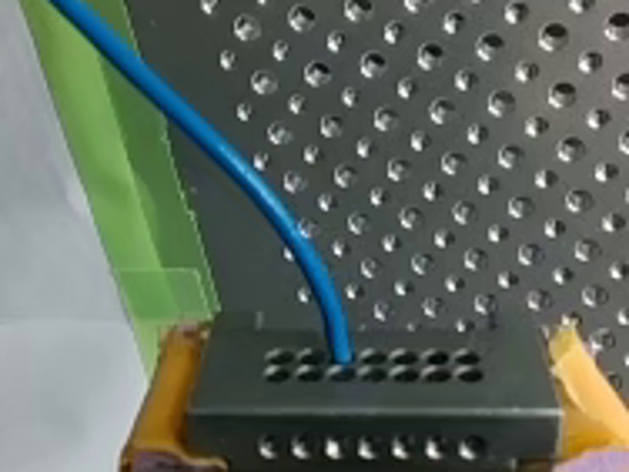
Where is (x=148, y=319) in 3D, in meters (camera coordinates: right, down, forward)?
(-0.070, 0.035, 0.427)

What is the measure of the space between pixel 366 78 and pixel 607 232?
0.100 metres

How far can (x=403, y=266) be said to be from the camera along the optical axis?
0.378 metres

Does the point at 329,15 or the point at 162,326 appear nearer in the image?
the point at 329,15

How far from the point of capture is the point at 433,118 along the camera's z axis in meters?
0.342

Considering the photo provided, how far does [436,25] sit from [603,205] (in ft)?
0.282

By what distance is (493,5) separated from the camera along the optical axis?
31.6 cm

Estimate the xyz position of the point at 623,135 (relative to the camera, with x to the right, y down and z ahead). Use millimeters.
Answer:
(102, -33, 328)

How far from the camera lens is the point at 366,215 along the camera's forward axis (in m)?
0.374

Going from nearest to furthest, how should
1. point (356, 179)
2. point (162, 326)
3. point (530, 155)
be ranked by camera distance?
point (530, 155) < point (356, 179) < point (162, 326)

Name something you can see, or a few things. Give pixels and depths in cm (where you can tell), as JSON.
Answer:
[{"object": "connector", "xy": [376, 376]}, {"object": "green tape", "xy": [92, 115], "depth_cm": 37.8}, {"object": "blue cable", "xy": [145, 78]}]

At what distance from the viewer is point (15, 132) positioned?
1.301 ft

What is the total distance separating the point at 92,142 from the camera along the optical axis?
38.5 centimetres

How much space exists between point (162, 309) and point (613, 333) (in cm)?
18.2

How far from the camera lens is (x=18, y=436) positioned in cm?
49.8

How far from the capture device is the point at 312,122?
355mm

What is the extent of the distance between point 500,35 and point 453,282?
0.334 feet
